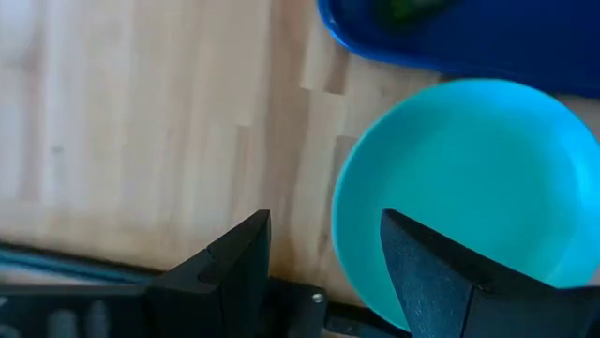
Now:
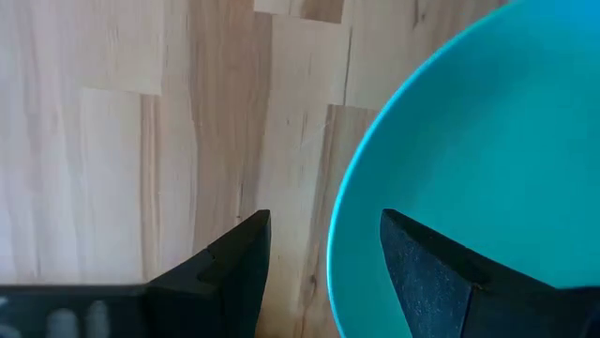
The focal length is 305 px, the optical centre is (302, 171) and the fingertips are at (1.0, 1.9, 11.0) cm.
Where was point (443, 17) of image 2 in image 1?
[398, 93]
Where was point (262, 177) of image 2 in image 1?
[299, 174]
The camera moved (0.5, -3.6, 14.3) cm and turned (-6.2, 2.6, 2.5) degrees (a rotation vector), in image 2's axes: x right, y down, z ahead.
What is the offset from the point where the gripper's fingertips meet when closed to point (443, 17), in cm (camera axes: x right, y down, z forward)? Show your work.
Same point in image 1: (398, 93)
Lens distortion: small
Without the rotation = (398, 93) rotated by (6.2, -2.6, -2.5) degrees = (382, 54)
Parallax in x = 382 − 443 = -61 px
Pixels from centre = 382 − 302 = 80 px
Depth = (focal length × move right − pixels from centre × move ahead) ÷ parallax = (305 × 0.5 − 80 × 14.3) ÷ (-61) = (152.5 − 1144) ÷ (-61) = -991.5 ÷ (-61) = 16.3 cm
Right of the camera ≈ 7.6 cm
Down from the camera ≈ -8.4 cm
From the fingertips = (right, down, depth) − fingertips = (7.6, -8.4, 16.3) − (1.0, 1.9, 11.0) = (6.6, -10.3, 5.3) cm
Between the fingers? no
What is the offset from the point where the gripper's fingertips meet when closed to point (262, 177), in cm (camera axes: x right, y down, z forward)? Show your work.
Same point in image 1: (299, 174)
Lens distortion: small
Without the rotation = (299, 174) rotated by (6.2, -2.6, -2.5) degrees = (284, 141)
Parallax in y = 141 − 177 = -36 px
Pixels from centre = 141 − 171 = -30 px
Depth = (focal length × move down − pixels from centre × move ahead) ÷ parallax = (305 × (-3.6) − (-30) × 14.3) ÷ (-36) = (-1098 − (-429)) ÷ (-36) = -669 ÷ (-36) = 18.6 cm
Right of the camera = (x − centre x) × depth ÷ focal length = (262 − 302) × 18.6 ÷ 305 = -2.4 cm
Down from the camera = (y − centre y) × depth ÷ focal length = (177 − 171) × 18.6 ÷ 305 = 0.4 cm
From the fingertips = (right, down, depth) − fingertips = (-2.4, 0.4, 18.6) − (1.0, 1.9, 11.0) = (-3.4, -1.5, 7.6) cm
Between the fingers? no
